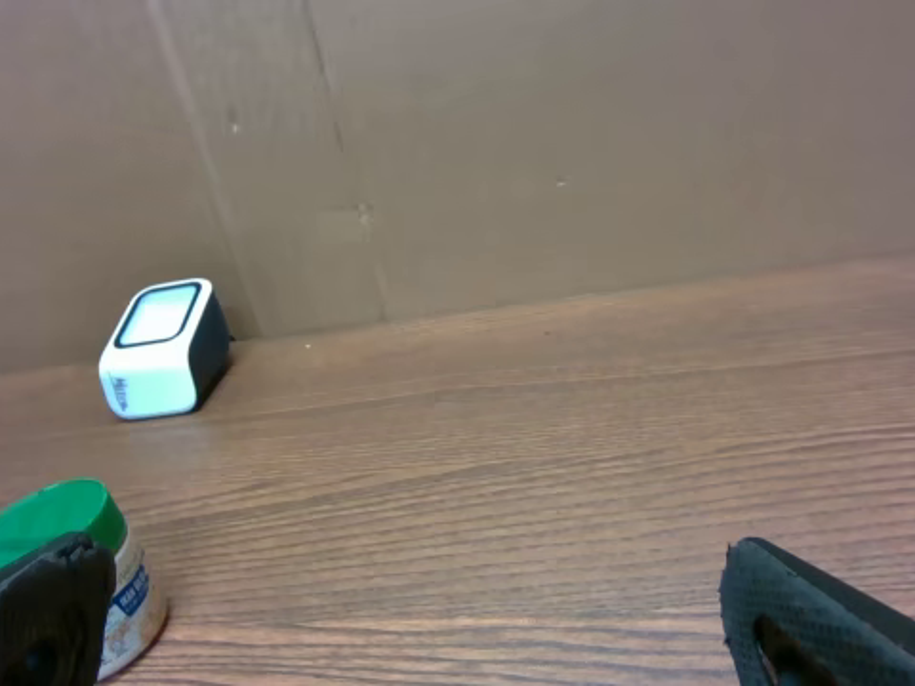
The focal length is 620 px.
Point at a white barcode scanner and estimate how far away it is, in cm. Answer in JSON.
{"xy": [164, 359], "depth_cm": 54.0}
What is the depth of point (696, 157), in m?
0.543
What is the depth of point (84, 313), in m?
0.714
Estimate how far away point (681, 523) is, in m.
0.327
